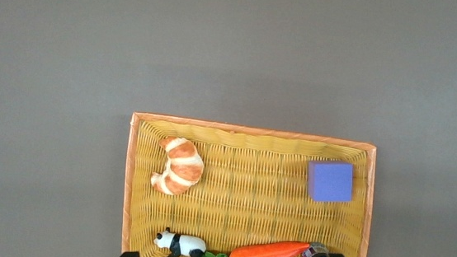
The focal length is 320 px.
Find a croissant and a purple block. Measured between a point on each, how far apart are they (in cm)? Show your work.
Croissant: at (183, 169), depth: about 51.8 cm
Purple block: at (330, 177), depth: about 50.5 cm
Offset in the image plane: about 23.5 cm
Depth offset = 51.8 - 50.5 = 1.3 cm
Straight-line distance = sqrt(offset in the image plane^2 + depth offset^2) = sqrt(23.5^2 + 1.3^2) = 23.5 cm
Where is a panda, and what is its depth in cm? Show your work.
Position in the image: (181, 245)
Opposite edges: (154, 240), (201, 256)
Apparent size = sqrt((201 - 154)^2 + (256 - 240)^2) = 50 px
Actual size: about 8.6 cm
Depth = focal length * actual size / apparent size = 320 * 8.6 / 50 = 55.0 cm
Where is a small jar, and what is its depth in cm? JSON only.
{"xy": [315, 255], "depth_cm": 50.8}
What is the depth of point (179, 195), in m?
0.57
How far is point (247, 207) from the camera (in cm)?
57.3
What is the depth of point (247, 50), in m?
0.56
